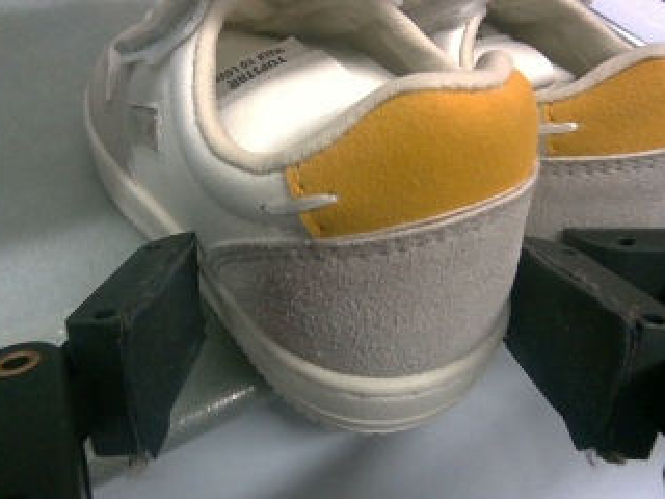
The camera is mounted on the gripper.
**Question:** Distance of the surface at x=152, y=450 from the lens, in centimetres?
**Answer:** 7.1 centimeters.

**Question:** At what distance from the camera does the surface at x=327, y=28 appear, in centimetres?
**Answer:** 9.2 centimeters.

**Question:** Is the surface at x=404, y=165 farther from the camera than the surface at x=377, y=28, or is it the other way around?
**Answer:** The surface at x=377, y=28.

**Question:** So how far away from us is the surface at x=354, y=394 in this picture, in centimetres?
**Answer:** 8.2 centimeters.

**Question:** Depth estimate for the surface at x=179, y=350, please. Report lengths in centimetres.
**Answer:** 8.1 centimeters.

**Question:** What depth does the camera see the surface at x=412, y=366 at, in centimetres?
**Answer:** 8.1 centimeters.

